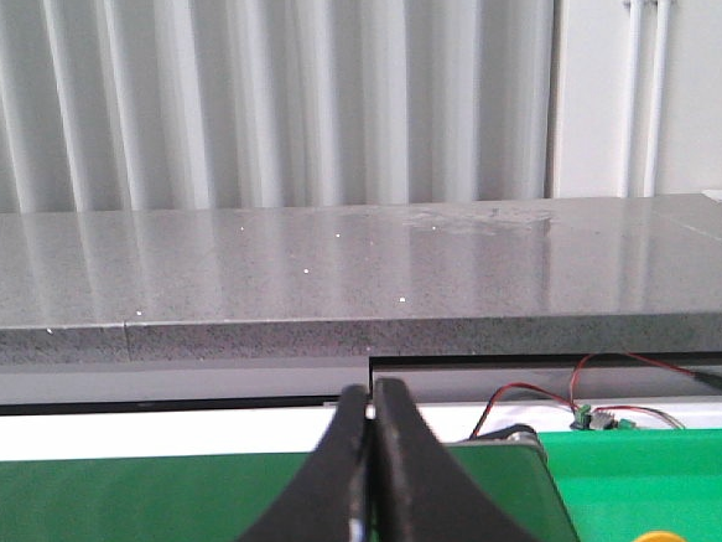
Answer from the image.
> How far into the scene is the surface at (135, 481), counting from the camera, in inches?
15.0 in
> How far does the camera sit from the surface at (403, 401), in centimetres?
10.3 cm
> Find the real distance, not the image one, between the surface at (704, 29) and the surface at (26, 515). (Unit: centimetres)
111.9 cm
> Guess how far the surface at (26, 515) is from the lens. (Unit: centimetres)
35.4 cm
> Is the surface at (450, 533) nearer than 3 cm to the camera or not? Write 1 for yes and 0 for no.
0
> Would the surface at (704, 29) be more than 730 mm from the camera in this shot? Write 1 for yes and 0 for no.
1
